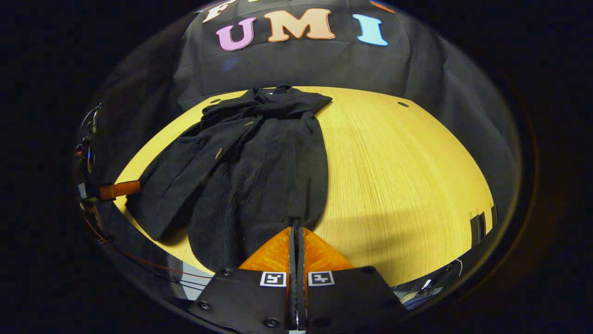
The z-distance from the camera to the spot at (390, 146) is 235 mm.
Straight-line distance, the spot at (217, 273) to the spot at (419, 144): 391 mm.
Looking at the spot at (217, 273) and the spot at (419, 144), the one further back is the spot at (419, 144).
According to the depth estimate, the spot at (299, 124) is 292 mm from the camera.
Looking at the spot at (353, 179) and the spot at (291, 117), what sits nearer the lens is the spot at (353, 179).
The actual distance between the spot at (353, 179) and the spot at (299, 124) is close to 176 mm.
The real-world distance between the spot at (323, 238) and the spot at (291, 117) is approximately 291 mm.
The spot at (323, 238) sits 142 mm from the camera.
